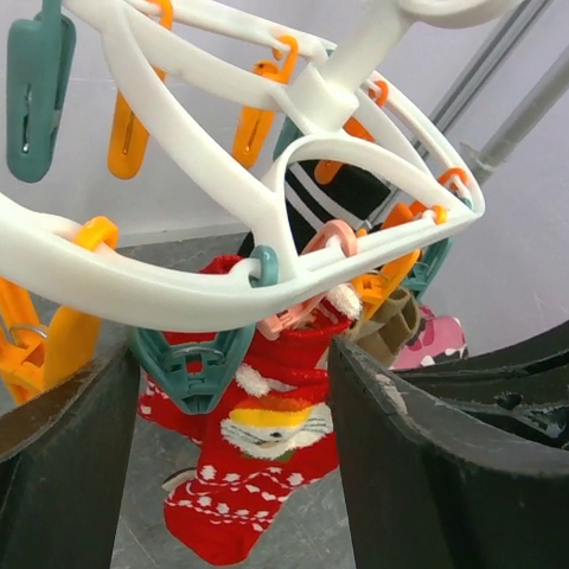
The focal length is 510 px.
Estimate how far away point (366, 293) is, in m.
0.24
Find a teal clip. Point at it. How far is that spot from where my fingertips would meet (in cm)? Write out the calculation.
Where the fingertips would meet: pixel (232, 350), depth ≈ 14.9 cm
Teal clip: pixel (40, 40), depth ≈ 16.2 cm
Forward = object depth - fingertip depth = 16.2 - 14.9 = 1.3 cm
Right of the fingertips ≈ -6.1 cm
Down from the fingertips ≈ -9.7 cm
Total distance = sqrt(forward^2 + right^2 + down^2) = sqrt(1.3^2 + (-6.1)^2 + (-9.7)^2) = 11.5 cm
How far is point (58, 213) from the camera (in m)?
0.65
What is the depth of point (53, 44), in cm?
16.3
